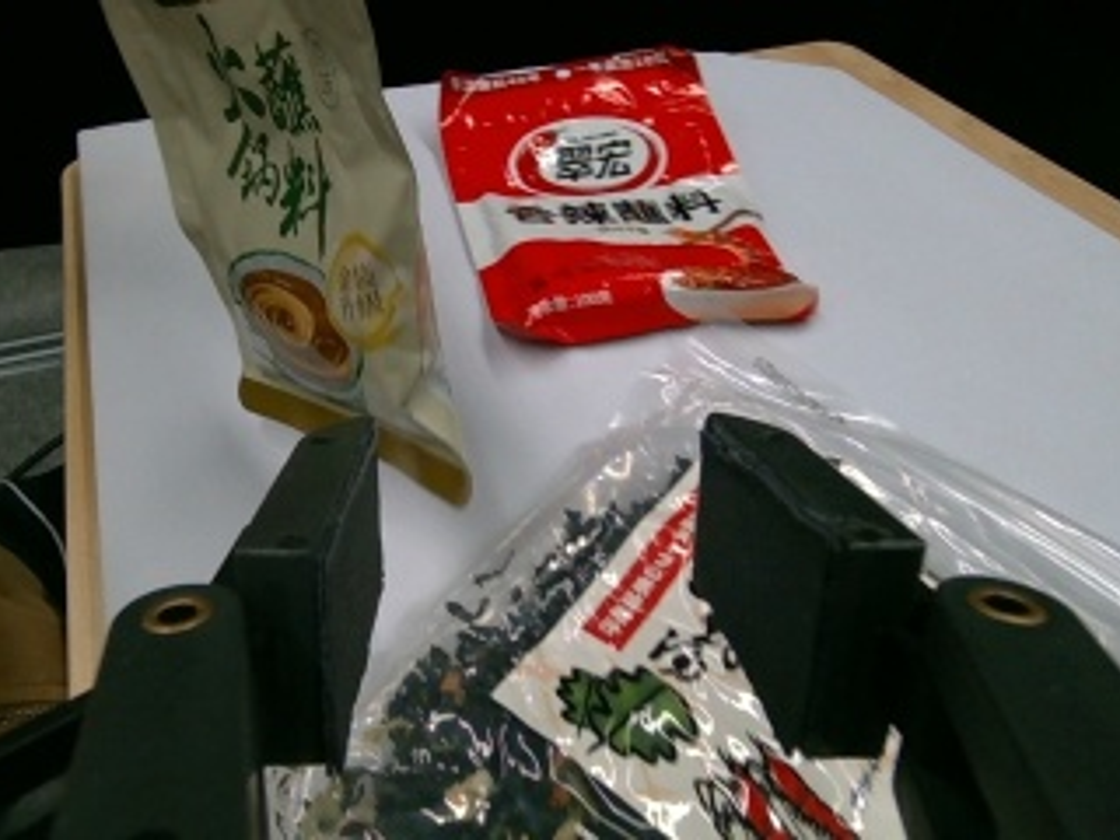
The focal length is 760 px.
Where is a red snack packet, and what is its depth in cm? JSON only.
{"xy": [617, 243], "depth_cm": 36.4}
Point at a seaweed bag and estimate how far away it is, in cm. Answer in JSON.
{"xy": [250, 71], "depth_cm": 18.6}
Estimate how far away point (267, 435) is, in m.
0.296
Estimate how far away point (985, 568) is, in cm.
24.6
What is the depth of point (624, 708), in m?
0.199
